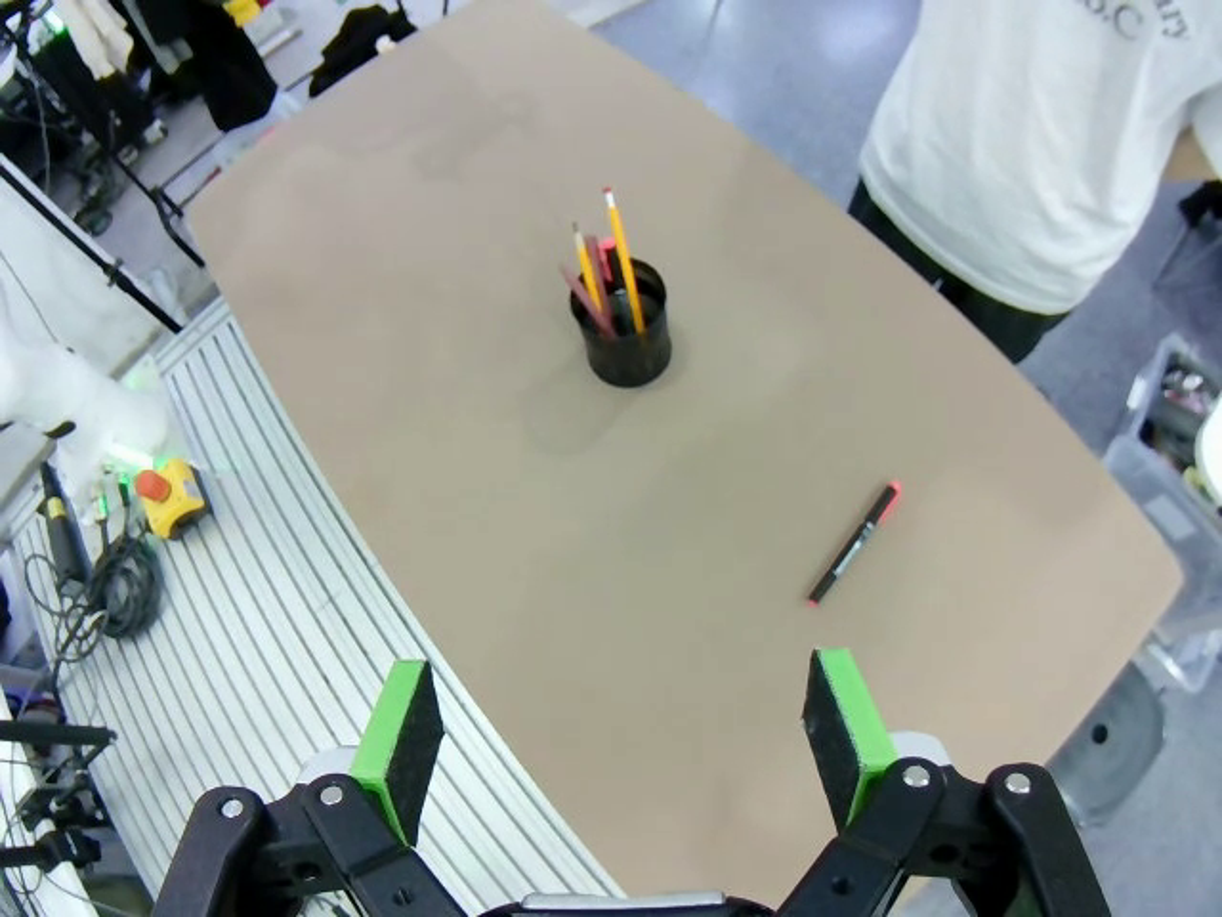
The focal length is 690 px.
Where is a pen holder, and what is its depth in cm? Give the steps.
Pixel: (631, 358)
Edge pixels: (612, 282), (646, 383)
Apparent size = √((646 − 612)² + (383 − 282)²) = 107 px
Real size ≈ 9.9 cm
Distance from the camera = focal length × real size ÷ apparent size = 690 × 9.9 ÷ 107 = 63.8 cm
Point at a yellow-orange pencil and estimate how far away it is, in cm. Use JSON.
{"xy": [625, 272], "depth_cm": 57.6}
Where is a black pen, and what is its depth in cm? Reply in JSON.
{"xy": [888, 497], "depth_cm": 58.2}
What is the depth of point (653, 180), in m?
0.73
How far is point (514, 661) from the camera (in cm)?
58.9
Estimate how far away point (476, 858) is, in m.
0.66
